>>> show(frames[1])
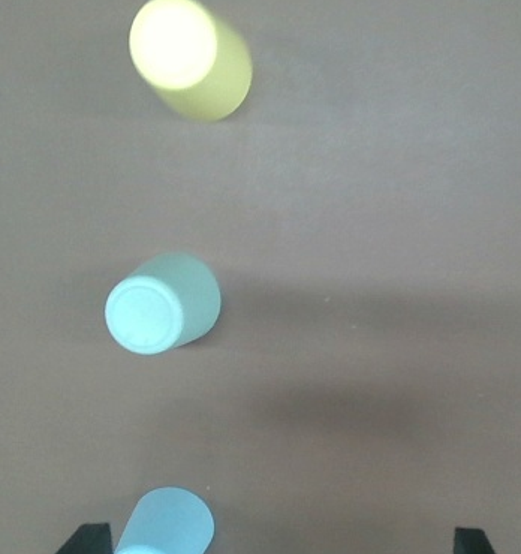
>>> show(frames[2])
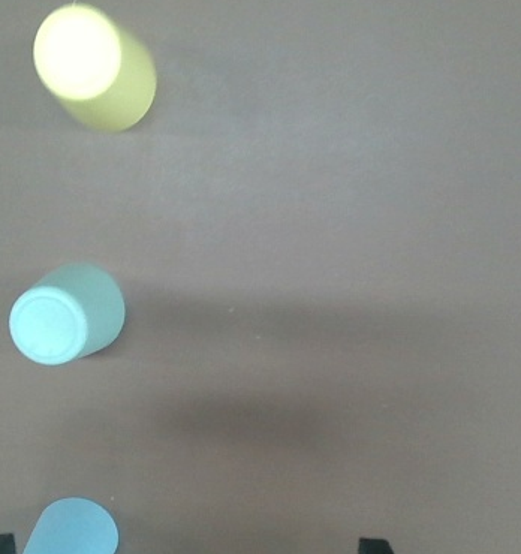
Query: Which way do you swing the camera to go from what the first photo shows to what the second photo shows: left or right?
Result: Right.
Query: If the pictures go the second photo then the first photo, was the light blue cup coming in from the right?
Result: No.
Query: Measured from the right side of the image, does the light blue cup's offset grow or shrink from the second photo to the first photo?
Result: Shrink.
